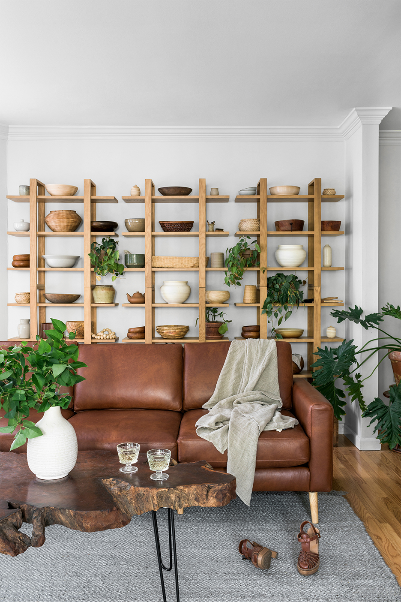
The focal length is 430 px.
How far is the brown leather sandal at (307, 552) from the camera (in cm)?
198.1
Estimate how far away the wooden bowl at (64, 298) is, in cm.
398.4
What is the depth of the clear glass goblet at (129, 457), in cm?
182.8
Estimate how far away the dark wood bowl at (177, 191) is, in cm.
392.4
